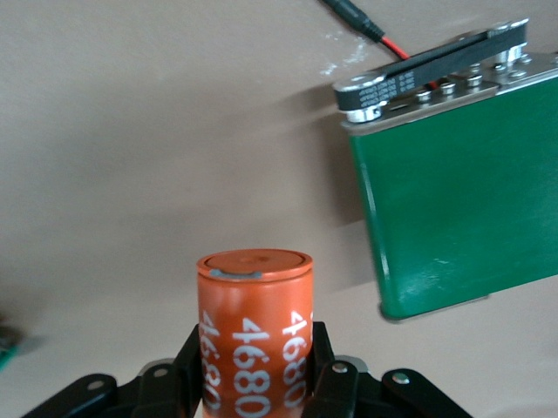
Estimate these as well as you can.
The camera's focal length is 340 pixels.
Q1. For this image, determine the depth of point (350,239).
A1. 300 mm

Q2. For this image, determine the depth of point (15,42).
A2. 202 mm

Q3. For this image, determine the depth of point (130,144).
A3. 238 mm

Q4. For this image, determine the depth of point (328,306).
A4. 336 mm

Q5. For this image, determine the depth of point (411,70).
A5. 176 mm

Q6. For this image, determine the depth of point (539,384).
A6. 448 mm

